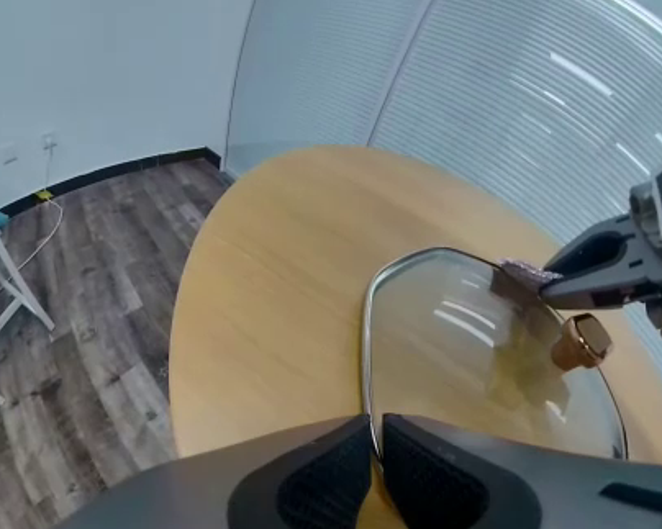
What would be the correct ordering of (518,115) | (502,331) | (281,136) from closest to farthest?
1. (502,331)
2. (518,115)
3. (281,136)

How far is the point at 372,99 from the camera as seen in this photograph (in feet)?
2.926

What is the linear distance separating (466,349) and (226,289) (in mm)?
167

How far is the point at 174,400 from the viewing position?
0.300 ft

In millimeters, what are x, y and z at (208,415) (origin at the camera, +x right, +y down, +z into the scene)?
(-54, 62, 91)

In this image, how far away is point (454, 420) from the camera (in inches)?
4.46

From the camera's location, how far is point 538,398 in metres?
0.132

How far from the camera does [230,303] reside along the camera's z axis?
13.8cm

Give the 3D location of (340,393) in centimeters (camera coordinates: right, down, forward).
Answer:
(0.3, 6.5, 11.3)

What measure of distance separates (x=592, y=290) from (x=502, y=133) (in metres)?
0.755

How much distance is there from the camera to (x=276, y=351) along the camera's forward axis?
12.3 centimetres

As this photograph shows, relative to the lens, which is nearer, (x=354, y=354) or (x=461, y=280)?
(x=354, y=354)

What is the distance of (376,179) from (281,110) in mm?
1133

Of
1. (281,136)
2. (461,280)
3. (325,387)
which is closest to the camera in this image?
(325,387)

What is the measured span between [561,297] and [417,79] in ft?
3.029

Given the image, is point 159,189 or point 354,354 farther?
point 159,189

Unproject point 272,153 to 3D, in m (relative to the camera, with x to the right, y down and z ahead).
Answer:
(-0.332, -0.624, 1.357)

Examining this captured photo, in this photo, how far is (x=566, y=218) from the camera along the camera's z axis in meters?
0.582

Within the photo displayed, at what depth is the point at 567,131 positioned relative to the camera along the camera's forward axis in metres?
0.503

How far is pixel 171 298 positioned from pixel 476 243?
3.440 ft

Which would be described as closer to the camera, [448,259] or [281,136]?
[448,259]

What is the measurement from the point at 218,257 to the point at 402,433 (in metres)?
0.148

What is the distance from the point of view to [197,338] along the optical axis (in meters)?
0.116
